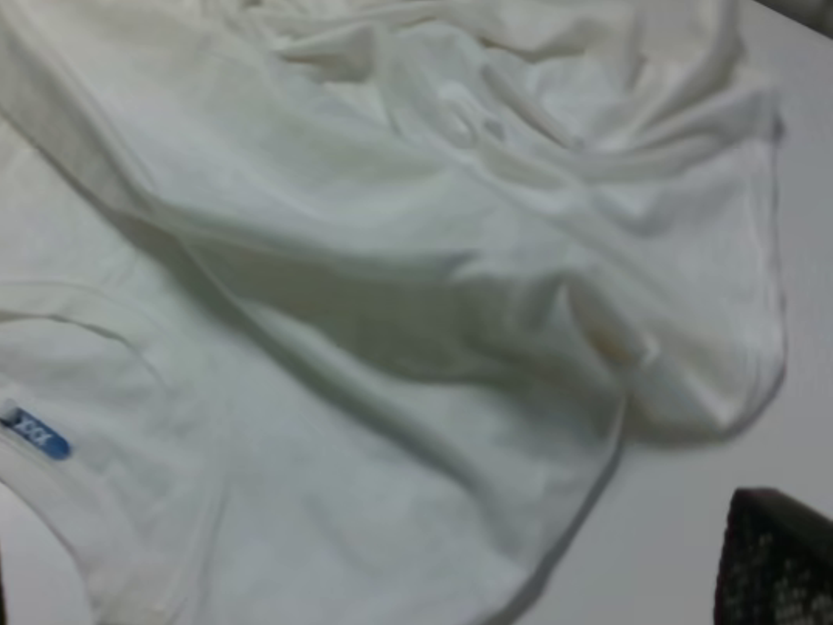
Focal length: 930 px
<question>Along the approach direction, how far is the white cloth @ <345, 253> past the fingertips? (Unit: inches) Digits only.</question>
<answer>10.4</answer>
